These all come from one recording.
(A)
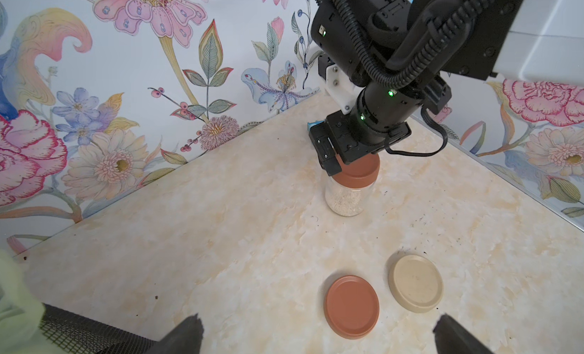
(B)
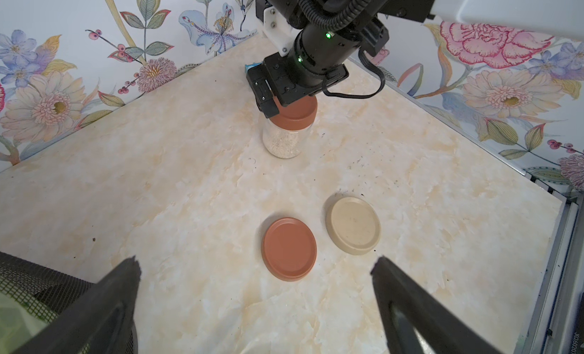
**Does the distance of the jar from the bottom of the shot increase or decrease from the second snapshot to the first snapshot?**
decrease

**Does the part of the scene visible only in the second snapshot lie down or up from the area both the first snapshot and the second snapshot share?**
down

